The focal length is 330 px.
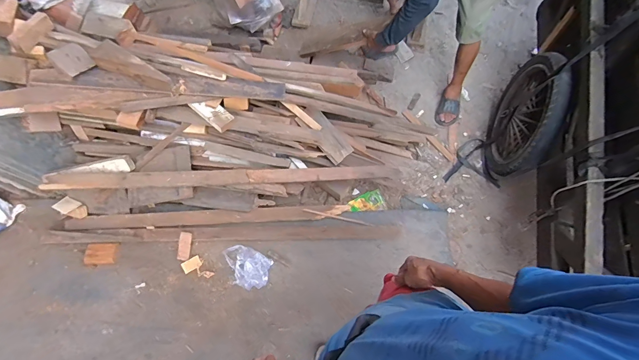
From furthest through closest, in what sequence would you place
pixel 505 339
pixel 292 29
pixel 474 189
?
pixel 292 29 > pixel 474 189 > pixel 505 339

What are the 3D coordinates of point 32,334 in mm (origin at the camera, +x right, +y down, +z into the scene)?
(-1085, 585, 1266)

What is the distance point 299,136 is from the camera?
1.355 m

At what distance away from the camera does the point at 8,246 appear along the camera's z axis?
54.60 inches

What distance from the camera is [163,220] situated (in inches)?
55.79

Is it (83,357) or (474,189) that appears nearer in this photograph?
(83,357)

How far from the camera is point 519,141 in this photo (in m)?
1.427

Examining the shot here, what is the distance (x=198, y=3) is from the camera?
2022 mm

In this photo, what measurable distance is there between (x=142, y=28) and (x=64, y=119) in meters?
0.578

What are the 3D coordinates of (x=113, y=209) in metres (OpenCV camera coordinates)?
(-0.878, 0.127, 1.429)

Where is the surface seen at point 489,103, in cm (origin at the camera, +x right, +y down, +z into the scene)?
(93.0, -41.9, 183.0)

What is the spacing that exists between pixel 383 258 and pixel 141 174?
3.405ft

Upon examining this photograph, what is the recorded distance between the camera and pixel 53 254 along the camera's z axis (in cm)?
138.2

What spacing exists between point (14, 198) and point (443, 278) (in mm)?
1794

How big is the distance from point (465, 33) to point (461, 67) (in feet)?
0.707

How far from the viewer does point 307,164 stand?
1.442 metres

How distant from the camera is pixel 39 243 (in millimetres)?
1398

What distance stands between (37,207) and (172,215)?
0.614 metres

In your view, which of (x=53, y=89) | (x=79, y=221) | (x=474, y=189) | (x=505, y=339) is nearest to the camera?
(x=505, y=339)

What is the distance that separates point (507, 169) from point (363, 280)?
30.40 inches

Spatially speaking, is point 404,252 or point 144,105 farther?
point 404,252

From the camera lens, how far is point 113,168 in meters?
1.313

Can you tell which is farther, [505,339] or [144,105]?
[144,105]
